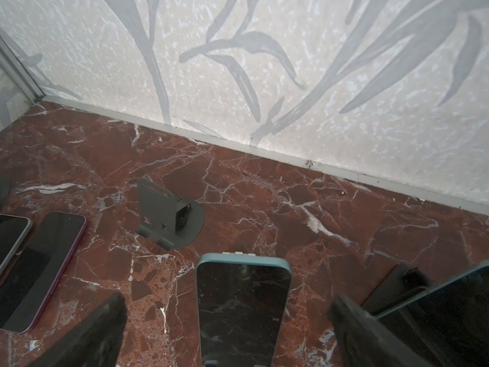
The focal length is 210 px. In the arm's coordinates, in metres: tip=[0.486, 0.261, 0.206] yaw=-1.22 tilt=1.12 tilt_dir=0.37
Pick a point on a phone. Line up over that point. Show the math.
Phone: at (242, 312)
Going straight down, the gripper lands at: (228, 326)
Error right in the image ≈ 0.013 m
Error up in the image ≈ 0.008 m
Image right, in the arm's axes = (cos(yaw), sin(yaw)) = (cos(-1.22), sin(-1.22)) = (0.344, -0.939)
Image up, in the arm's axes = (-sin(yaw), cos(yaw)) = (0.939, 0.344)
Move = error right * image right + error up * image up = 0.013 * (0.344, -0.939) + 0.008 * (0.939, 0.344) = (0.012, -0.009) m
Goal = tip + move = (0.486, 0.261) + (0.012, -0.009) = (0.498, 0.252) m
Distance to move = sqrt(0.012^2 + (-0.009)^2) = 0.015 m
Lined up to begin with (within 0.02 m)? 0.015 < 0.02, so yes
